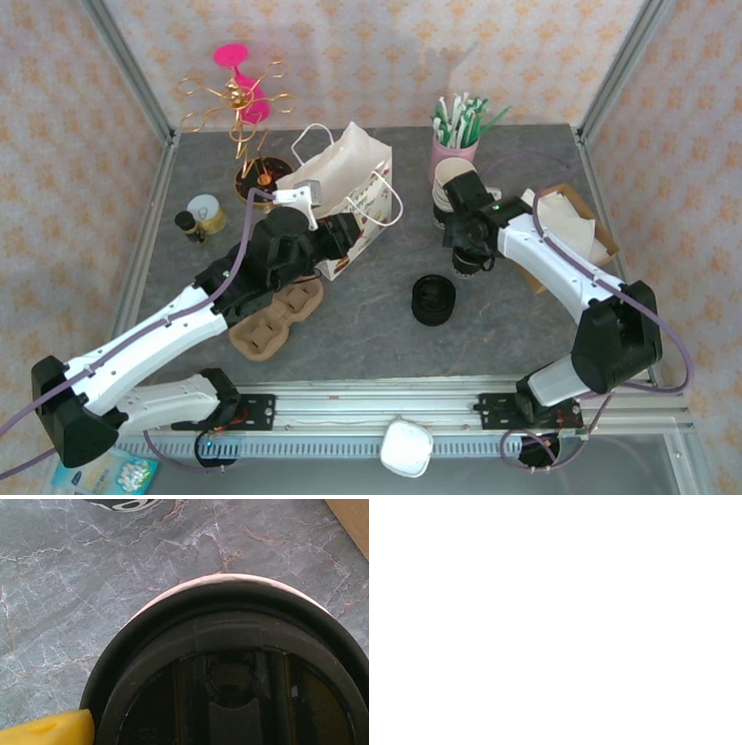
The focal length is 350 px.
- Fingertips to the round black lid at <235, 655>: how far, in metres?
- 0.021 m
